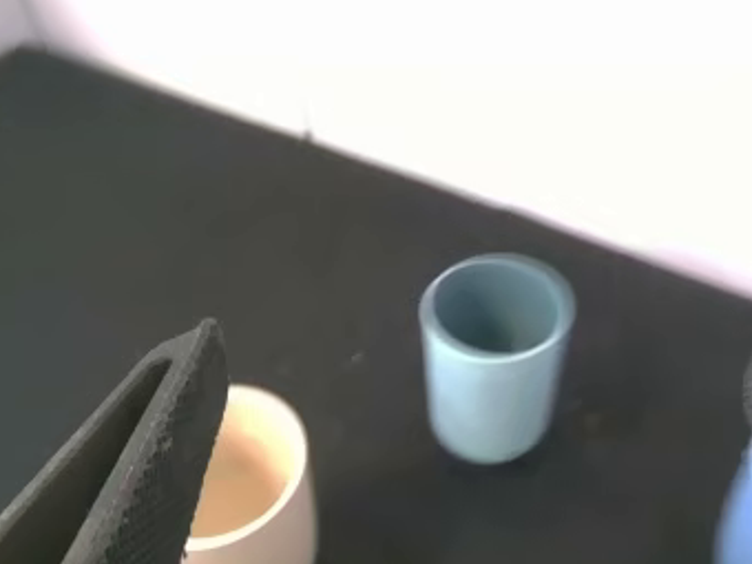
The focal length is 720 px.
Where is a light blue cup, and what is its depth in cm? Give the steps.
Location: (496, 304)
Endpoints: (497, 255), (497, 461)
Size in pixels = 461 − 255 = 206 px
Actual size ≈ 11.0 cm
Depth = focal length × actual size / size in pixels = 720 × 11.0 / 206 = 38.4 cm
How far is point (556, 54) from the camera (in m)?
0.459
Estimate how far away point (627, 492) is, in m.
0.398
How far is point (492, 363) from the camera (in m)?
0.332
